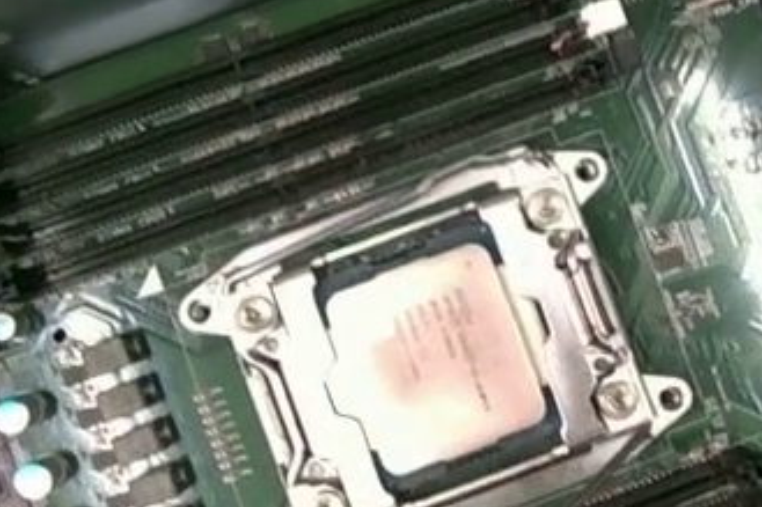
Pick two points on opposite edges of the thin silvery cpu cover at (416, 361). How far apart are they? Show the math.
Real span ≈ 8.3 cm
Endpoints: (263, 421), (609, 288)
Span in pixels = √((609 - 263)² + (421 - 288)²) = 371 px
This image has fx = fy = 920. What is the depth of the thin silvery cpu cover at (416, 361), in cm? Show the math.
Distance from the camera = focal length × real span / span in pixels = 920 × 8.3 / 371 = 20.6 cm
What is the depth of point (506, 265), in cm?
20.6
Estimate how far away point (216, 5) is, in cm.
21.0
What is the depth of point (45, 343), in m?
0.208
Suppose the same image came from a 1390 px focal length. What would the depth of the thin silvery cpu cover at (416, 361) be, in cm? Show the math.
Distance from the camera = focal length × real span / span in pixels = 1390 × 8.3 / 371 = 31.1 cm
